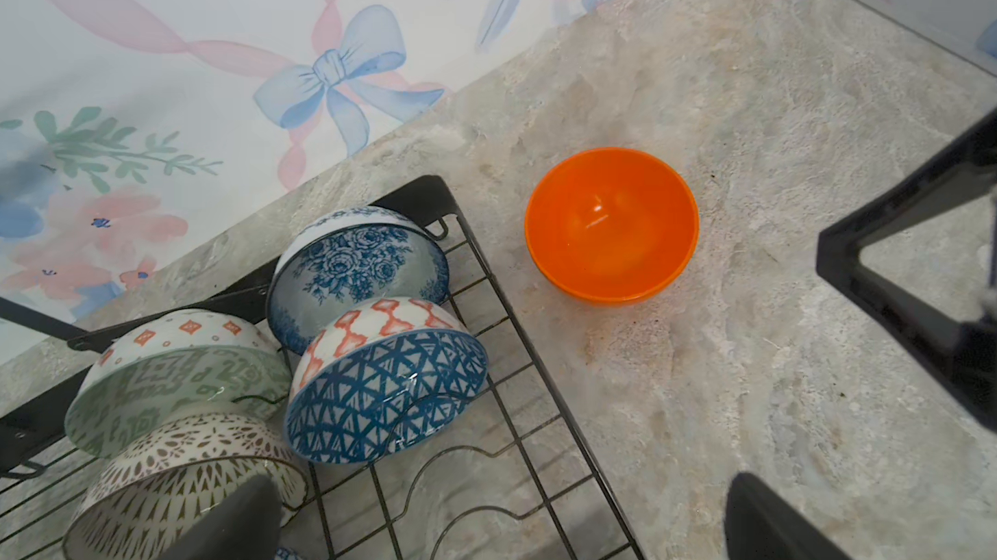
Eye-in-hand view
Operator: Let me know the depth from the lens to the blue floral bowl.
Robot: 34.9 centimetres
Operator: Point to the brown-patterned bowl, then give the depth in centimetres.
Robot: column 168, row 489, 29.2 centimetres
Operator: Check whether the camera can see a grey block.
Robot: No
